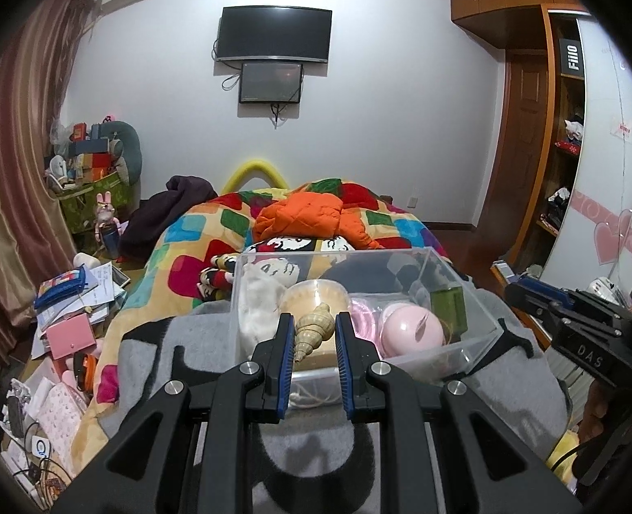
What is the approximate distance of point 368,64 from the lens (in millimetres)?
1350

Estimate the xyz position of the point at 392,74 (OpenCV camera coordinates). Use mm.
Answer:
(556, -1331, 1407)

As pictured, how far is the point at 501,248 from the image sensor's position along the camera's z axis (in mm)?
1818

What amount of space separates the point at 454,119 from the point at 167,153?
7.422ft

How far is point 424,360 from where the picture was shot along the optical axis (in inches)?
7.06

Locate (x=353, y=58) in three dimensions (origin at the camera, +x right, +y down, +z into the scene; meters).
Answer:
(0.256, -1.367, 1.316)

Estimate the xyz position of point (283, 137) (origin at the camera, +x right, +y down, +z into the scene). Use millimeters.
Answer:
(-223, -813, 1560)

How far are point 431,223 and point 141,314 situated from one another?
2351 mm

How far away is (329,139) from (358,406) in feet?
5.883

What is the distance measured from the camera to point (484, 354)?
213 mm

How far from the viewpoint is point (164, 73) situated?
1103 millimetres

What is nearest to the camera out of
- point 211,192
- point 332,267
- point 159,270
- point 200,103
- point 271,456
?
point 271,456

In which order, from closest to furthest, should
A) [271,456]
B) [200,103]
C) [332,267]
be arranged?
1. [271,456]
2. [332,267]
3. [200,103]

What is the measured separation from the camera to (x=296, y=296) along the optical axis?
0.209 metres

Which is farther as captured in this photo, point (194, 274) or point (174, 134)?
point (174, 134)

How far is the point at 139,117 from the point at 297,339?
75.50 inches

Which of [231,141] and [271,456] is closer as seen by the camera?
[271,456]

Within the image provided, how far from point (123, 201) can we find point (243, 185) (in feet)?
2.891

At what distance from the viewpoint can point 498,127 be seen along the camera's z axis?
65.07 inches

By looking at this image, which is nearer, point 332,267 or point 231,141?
point 332,267

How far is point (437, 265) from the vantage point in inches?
11.90

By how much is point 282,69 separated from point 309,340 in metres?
1.672

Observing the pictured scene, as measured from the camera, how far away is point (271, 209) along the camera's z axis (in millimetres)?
605
